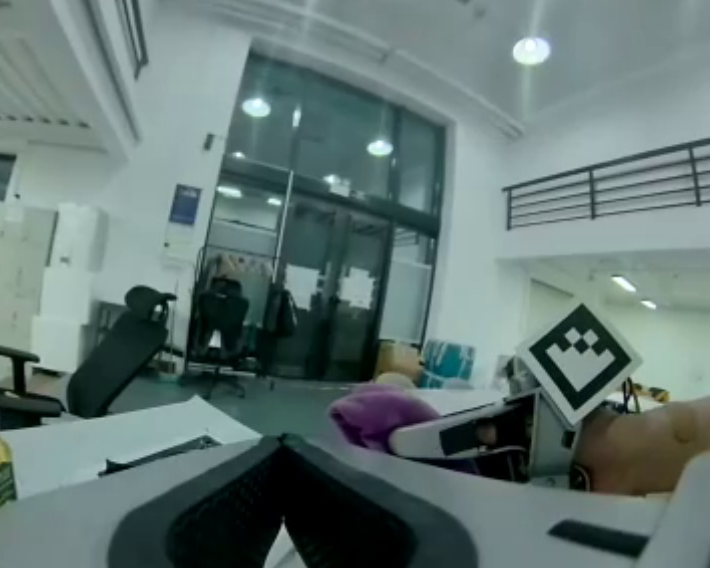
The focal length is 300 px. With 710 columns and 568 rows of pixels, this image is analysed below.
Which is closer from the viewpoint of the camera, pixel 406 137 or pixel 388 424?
pixel 388 424

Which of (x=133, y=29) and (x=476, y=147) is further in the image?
(x=476, y=147)

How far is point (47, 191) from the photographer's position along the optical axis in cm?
212.8

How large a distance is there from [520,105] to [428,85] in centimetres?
174.2

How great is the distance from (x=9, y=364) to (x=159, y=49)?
4.074 metres

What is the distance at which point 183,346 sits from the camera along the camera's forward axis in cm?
290.5

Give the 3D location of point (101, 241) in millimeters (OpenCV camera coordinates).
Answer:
(-2560, -461, 2397)

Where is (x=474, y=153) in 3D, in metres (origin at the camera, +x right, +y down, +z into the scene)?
(2.162, -2.256, 5.210)

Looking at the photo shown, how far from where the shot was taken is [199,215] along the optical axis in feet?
9.994

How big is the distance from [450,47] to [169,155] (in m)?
4.161

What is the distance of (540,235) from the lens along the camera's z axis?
4.827 meters

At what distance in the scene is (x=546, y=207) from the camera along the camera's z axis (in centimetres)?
482.0

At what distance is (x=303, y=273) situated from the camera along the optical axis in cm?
395.7

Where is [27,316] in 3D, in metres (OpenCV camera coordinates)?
(-3.009, 0.303, 1.785)

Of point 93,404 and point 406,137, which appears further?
point 406,137

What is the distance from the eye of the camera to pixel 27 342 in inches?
69.64

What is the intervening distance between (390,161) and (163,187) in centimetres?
337.8

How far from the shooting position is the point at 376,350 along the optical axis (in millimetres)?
4526

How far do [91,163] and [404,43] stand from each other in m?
4.474

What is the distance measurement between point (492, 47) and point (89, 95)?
4968mm

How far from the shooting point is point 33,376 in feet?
5.811

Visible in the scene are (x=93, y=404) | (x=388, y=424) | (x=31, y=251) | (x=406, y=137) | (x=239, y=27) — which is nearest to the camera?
(x=388, y=424)

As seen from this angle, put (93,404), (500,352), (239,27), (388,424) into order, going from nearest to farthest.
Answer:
(388,424)
(93,404)
(239,27)
(500,352)
